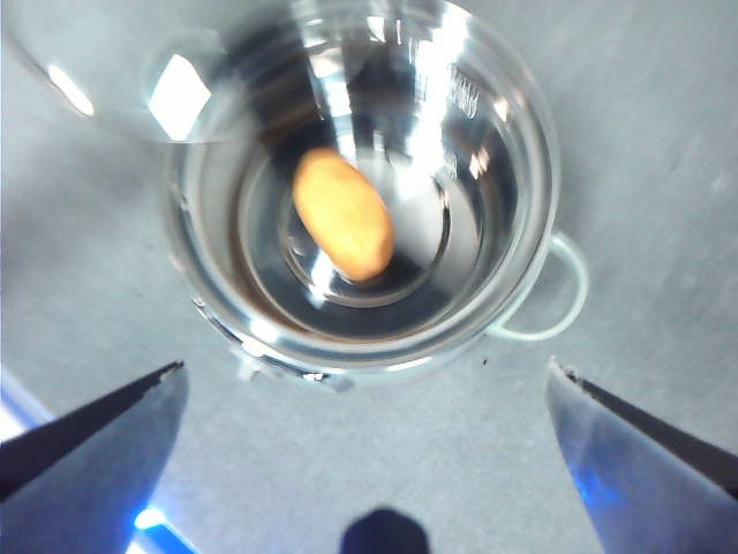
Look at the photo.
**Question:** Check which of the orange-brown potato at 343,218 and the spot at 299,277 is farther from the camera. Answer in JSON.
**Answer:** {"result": "spot at 299,277"}

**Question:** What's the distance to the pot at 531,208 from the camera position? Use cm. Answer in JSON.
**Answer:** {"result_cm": 31.8}

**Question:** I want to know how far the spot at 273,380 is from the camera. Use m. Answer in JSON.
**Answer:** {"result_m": 0.428}

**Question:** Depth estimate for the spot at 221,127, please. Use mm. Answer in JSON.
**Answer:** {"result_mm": 357}

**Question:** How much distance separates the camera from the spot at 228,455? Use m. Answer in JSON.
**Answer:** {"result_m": 0.417}

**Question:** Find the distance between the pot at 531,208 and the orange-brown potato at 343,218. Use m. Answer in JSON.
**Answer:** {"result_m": 0.118}

